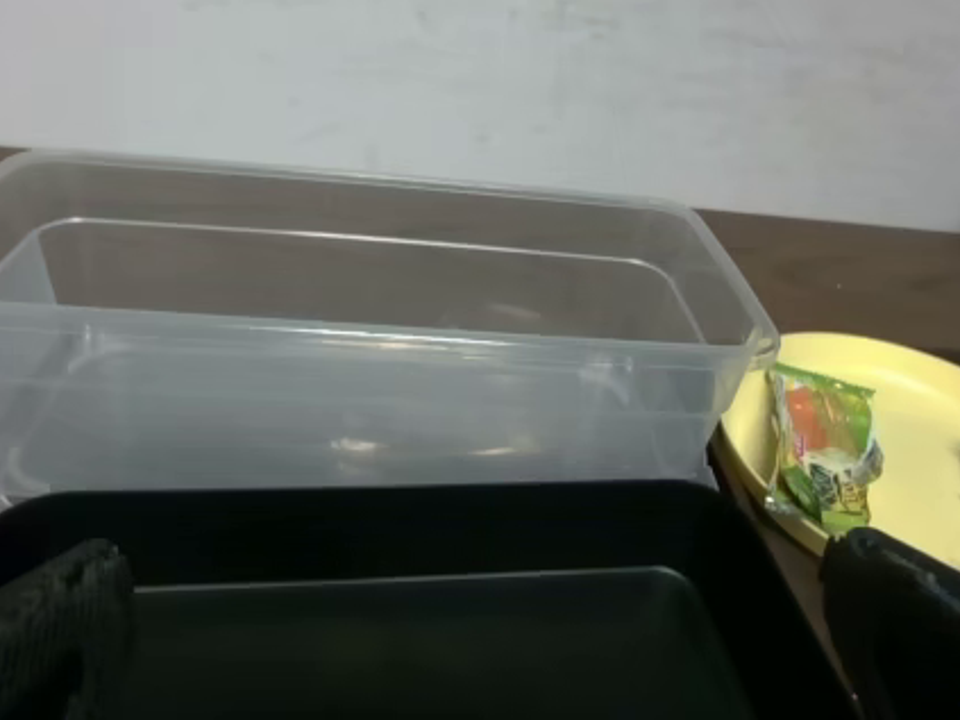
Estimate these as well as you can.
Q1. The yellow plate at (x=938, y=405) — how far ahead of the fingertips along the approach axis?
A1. 26.8 cm

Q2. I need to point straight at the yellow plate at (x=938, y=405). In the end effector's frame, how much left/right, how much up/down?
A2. 25.5 cm right; 15.0 cm down

